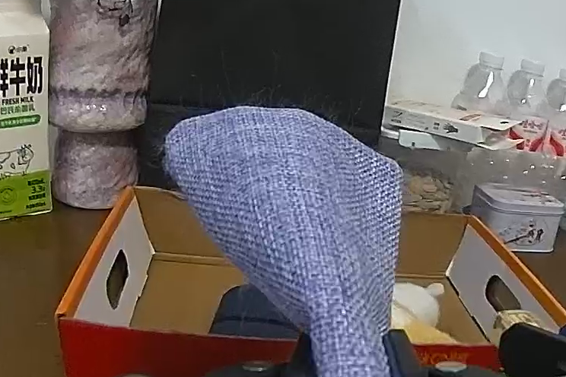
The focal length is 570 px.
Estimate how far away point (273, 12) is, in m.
0.570
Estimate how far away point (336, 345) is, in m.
0.116
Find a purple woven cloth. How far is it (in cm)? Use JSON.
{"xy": [301, 204], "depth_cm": 14.0}
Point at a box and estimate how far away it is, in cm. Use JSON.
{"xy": [525, 218], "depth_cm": 67.0}
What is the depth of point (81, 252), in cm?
50.3
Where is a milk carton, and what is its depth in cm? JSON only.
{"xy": [14, 36], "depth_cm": 48.3}
